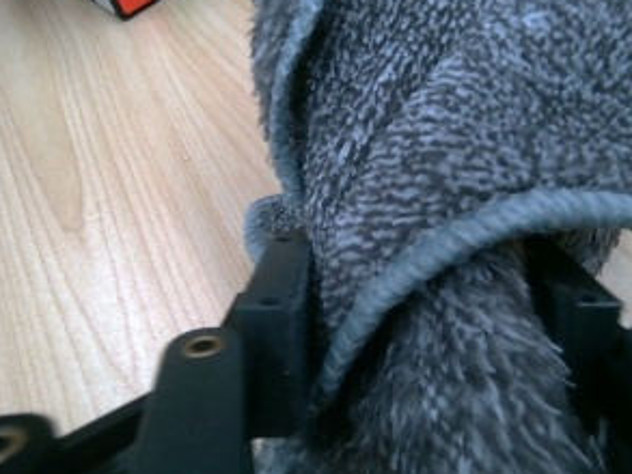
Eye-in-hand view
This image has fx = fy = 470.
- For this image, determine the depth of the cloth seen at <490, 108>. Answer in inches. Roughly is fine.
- Roughly 3 inches from the viewpoint.
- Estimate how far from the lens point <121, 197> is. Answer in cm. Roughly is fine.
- Approximately 15 centimetres.
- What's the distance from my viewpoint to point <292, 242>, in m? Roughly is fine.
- I'd say 0.09 metres.
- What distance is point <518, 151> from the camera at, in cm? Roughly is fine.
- Depth: 7 centimetres.
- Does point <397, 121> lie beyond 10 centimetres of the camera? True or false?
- False
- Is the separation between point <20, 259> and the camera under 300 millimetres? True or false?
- True
